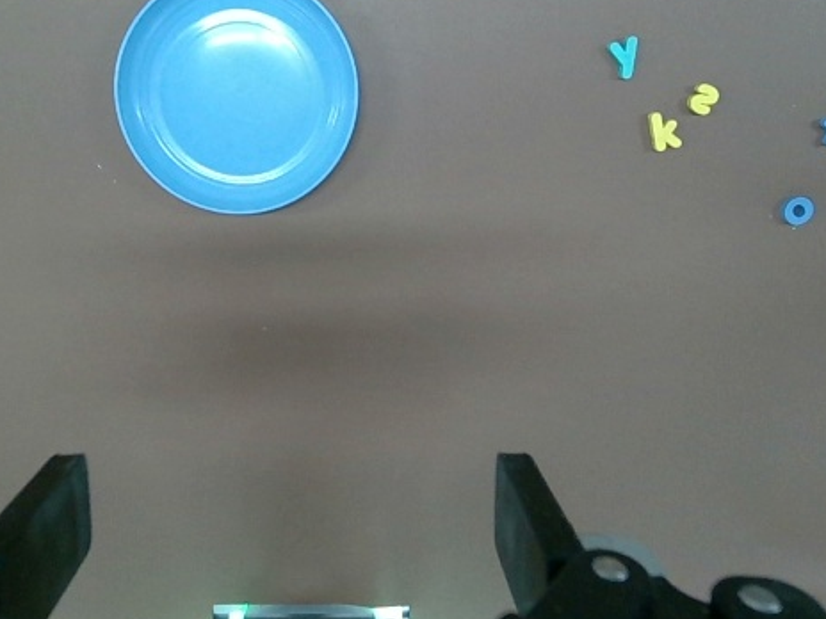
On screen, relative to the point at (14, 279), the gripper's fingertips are lower.
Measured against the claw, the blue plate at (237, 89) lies left.
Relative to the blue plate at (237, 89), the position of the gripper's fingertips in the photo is lower.
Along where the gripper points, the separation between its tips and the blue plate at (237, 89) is 42 cm.
